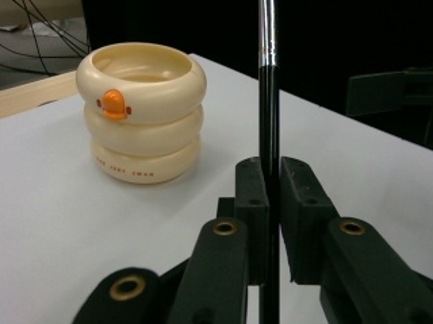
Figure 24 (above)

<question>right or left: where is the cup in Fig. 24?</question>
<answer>left</answer>
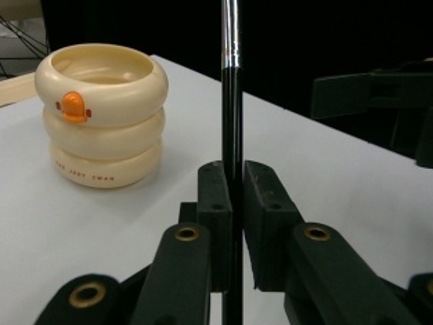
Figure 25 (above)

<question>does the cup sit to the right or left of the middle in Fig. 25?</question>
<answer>left</answer>
